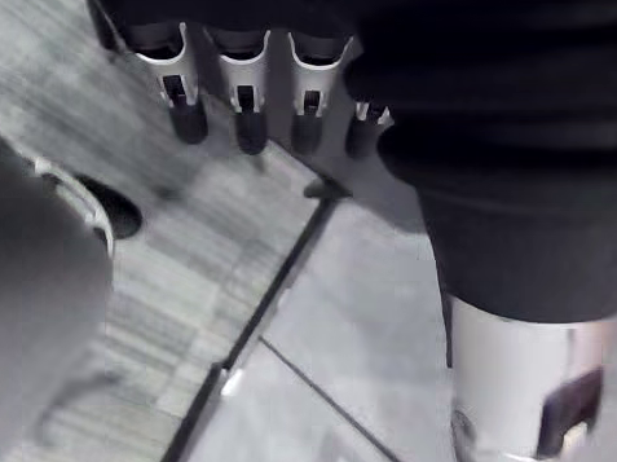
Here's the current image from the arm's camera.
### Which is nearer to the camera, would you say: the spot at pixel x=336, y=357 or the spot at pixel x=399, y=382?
The spot at pixel x=399, y=382

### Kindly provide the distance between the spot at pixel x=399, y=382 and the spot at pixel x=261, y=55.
Roughly 0.318 meters

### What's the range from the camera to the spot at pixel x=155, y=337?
Roughly 0.612 meters

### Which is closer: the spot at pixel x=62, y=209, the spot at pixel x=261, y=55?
The spot at pixel x=261, y=55

